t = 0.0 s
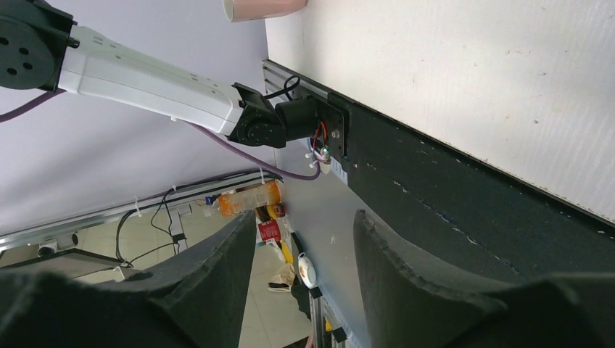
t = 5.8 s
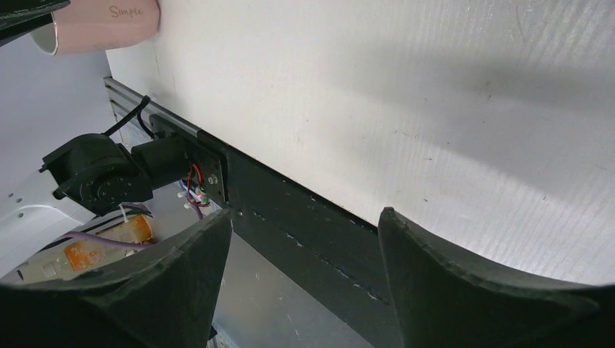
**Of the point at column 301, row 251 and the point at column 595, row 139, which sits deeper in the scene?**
the point at column 301, row 251

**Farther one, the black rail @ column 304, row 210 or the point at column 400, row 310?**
the black rail @ column 304, row 210

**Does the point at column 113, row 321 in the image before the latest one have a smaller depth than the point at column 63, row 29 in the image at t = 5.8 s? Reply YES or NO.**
YES

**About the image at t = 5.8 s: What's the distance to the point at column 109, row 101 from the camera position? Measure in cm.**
63 cm

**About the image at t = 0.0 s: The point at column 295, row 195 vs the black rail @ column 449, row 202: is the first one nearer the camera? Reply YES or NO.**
NO

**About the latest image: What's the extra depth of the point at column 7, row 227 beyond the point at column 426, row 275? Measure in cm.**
24 cm

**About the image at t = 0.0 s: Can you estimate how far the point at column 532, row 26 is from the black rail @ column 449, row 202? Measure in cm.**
15 cm

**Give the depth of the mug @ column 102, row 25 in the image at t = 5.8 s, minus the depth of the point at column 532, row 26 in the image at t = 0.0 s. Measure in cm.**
13 cm

